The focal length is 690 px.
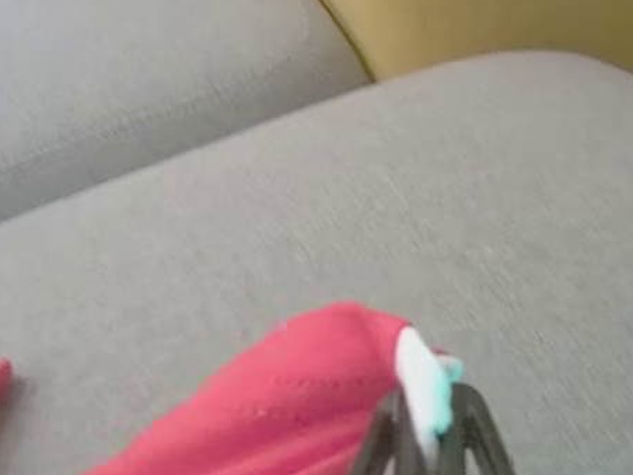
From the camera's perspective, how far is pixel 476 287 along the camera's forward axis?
27.4 centimetres

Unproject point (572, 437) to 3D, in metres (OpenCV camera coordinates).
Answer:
(0.083, 0.064, 0.210)

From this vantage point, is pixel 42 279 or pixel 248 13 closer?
pixel 42 279

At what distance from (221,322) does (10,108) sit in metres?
0.381

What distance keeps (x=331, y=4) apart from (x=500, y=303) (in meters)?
0.463

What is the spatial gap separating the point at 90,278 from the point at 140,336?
2.46 inches

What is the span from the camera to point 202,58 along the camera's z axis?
58.9cm

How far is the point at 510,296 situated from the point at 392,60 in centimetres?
34.8

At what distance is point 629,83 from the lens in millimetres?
399

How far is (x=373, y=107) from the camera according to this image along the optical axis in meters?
0.424

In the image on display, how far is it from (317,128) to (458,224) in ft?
0.460

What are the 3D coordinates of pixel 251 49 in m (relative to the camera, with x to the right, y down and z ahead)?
(-0.048, -0.145, 0.592)

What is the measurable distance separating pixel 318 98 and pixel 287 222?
26.1cm

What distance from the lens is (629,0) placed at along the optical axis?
51.9 centimetres

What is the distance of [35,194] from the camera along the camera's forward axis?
563 millimetres

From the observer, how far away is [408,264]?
0.969ft

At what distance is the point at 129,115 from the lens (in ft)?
1.860

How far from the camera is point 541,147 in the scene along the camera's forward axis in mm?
344

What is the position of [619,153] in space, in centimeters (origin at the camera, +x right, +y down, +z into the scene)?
(14.7, -4.2, 33.0)

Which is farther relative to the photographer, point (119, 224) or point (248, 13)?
point (248, 13)
